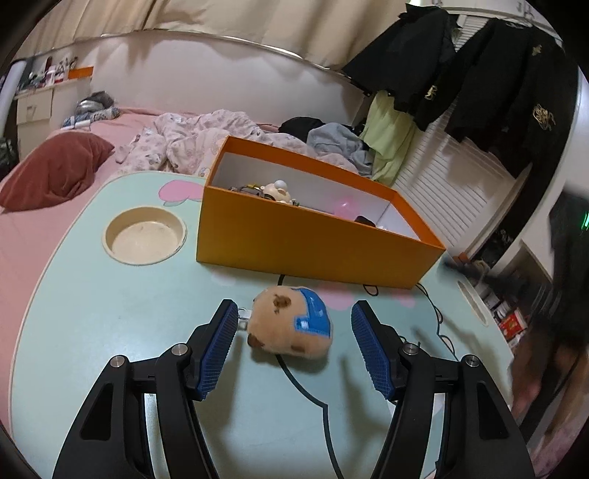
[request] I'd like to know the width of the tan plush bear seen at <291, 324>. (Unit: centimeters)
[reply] 5.0 cm
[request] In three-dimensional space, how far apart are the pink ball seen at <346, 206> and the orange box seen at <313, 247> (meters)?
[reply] 0.154 m
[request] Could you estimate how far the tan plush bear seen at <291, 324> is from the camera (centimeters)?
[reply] 12.1 cm
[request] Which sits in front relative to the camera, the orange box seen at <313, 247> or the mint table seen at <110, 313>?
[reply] The mint table
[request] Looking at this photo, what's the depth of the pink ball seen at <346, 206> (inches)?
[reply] 11.8 in
